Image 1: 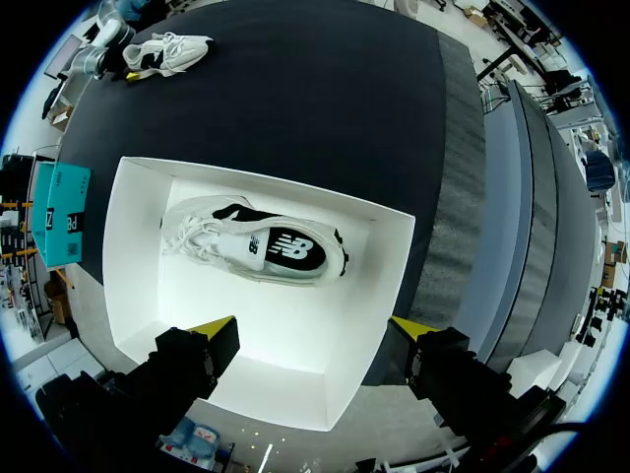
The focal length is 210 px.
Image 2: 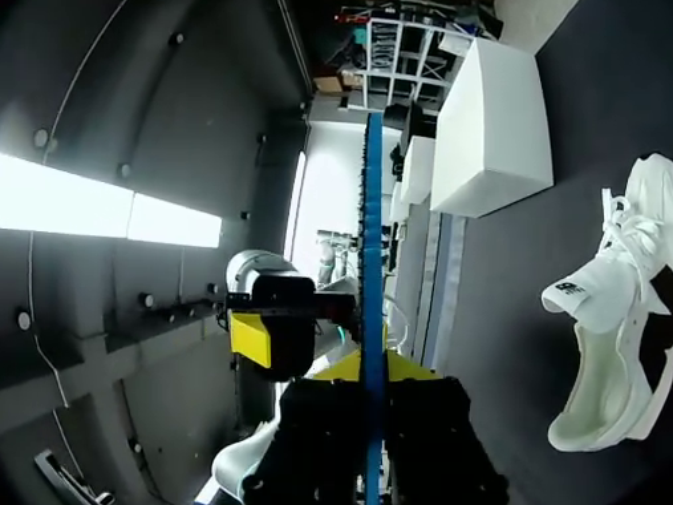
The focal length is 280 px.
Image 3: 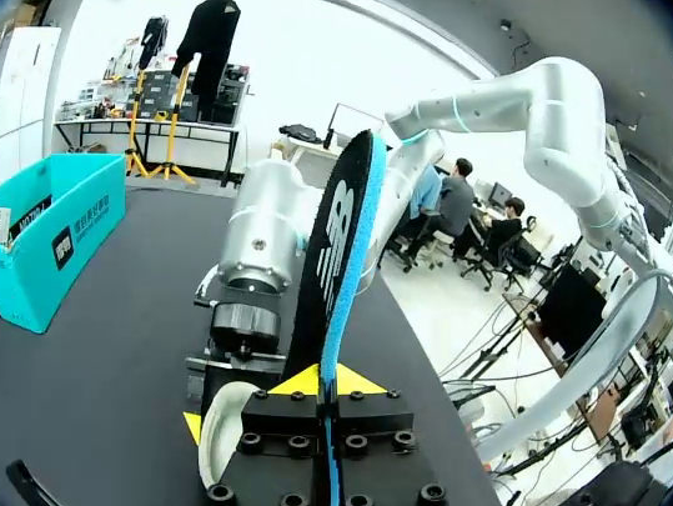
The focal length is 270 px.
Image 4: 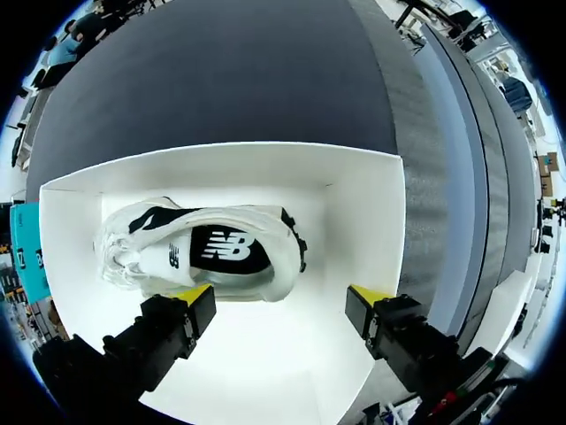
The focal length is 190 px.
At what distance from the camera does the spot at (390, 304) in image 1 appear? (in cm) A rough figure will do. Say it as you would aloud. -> Nineteen centimetres.
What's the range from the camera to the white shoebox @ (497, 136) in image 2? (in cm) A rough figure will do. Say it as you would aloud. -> Thirty-six centimetres.
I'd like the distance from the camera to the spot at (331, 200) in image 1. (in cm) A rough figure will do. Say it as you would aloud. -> Twenty-three centimetres.
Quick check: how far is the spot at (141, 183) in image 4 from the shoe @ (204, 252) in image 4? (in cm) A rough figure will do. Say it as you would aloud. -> Twelve centimetres.
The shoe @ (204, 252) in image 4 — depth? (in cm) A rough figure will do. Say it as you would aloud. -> Eighteen centimetres.
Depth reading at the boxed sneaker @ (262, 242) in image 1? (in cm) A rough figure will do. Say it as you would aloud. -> Twenty-five centimetres.
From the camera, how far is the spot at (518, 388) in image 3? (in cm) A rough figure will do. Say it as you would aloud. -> One hundred fifty-five centimetres.
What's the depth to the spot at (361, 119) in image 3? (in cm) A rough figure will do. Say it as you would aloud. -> Two hundred seventy-five centimetres.
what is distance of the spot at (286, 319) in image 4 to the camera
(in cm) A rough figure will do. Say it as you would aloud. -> Twenty-three centimetres.
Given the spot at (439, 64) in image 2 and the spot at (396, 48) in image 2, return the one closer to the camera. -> The spot at (396, 48) in image 2.
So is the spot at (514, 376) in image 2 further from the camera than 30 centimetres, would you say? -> Yes.
